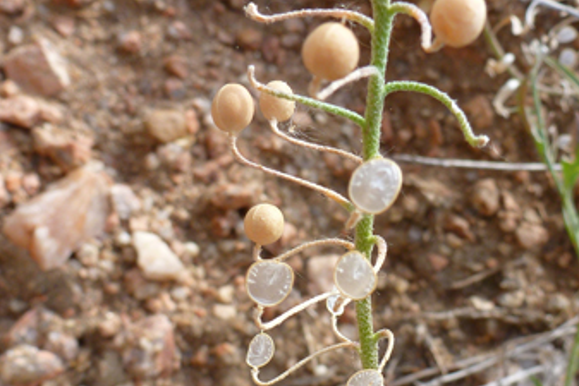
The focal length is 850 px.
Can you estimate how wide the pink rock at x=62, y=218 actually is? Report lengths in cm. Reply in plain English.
That'd be about 2.1 centimetres.
